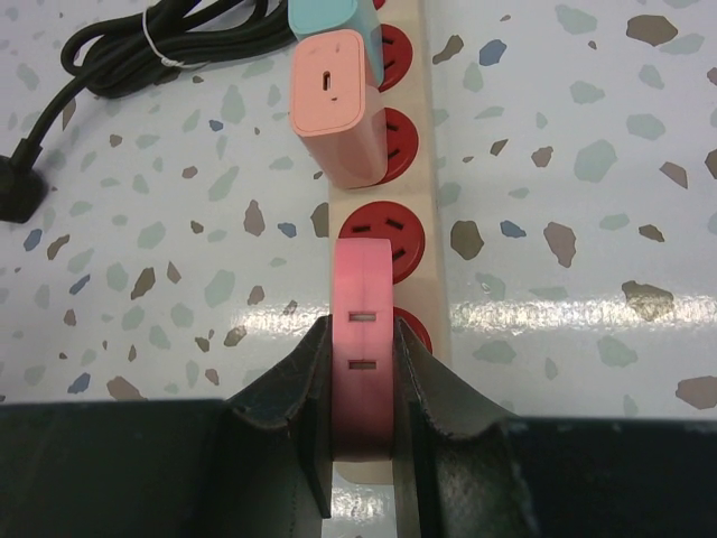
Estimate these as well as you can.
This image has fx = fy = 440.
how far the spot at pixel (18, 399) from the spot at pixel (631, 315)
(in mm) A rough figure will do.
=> Estimated: 322mm.
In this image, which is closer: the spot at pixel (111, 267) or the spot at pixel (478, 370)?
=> The spot at pixel (478, 370) is closest.
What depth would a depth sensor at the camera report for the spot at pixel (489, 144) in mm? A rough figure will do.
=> 211mm from the camera.
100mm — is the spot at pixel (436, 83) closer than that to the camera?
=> Nope.
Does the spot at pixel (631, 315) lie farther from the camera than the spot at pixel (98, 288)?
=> Nope.
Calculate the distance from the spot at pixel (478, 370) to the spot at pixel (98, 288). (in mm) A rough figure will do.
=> Straight line: 217mm.
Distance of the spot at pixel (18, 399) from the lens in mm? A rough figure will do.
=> Approximately 251mm.
